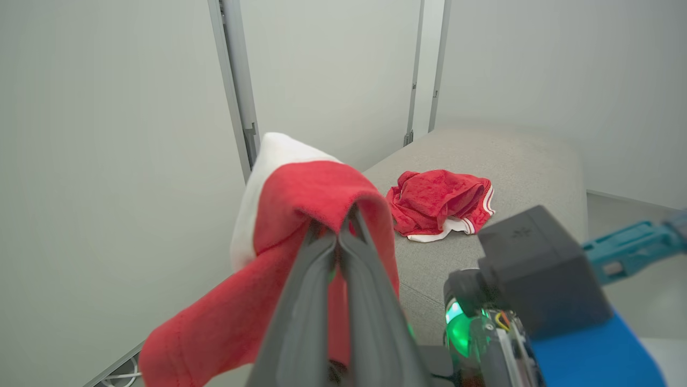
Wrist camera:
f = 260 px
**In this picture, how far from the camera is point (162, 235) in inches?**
23.5

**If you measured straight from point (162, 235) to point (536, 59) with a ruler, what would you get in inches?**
58.1

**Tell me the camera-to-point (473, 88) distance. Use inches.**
50.0

